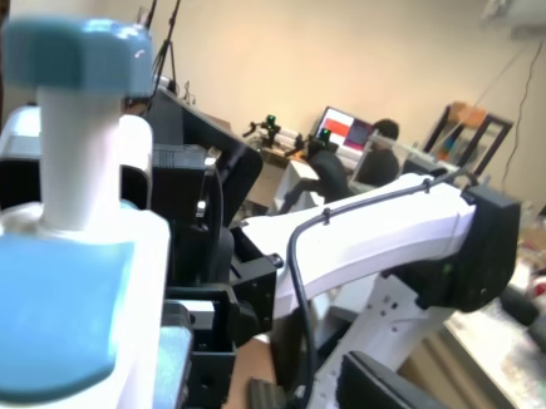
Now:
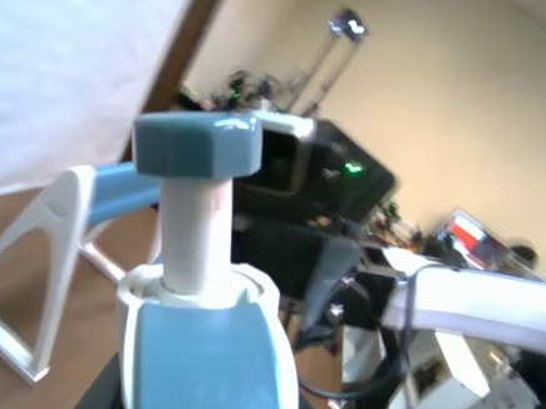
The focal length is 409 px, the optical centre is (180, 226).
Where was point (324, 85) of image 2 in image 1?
[170, 18]
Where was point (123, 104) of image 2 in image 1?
out of view
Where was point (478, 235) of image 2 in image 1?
[349, 122]
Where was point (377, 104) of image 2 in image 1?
[227, 25]
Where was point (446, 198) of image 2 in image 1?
[313, 98]
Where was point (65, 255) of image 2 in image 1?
out of view
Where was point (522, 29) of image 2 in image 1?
out of view
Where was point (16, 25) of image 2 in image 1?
out of view
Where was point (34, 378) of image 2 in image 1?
out of view
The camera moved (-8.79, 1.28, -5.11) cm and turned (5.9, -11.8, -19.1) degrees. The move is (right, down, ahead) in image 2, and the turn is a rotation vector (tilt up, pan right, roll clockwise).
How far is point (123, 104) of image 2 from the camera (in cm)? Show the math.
Same point in image 1: out of view, so can't triangulate
Depth ≈ 103.2 cm
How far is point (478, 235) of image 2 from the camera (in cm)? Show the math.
Same point in image 1: (349, 122)
Lens distortion: small
Without the rotation = (349, 122) rotated by (-5.9, 11.8, 19.1) degrees = (475, 237)
Parallax in x = 475 - 478 = -3 px, too small to triangulate
Depth ≈ 314.8 cm
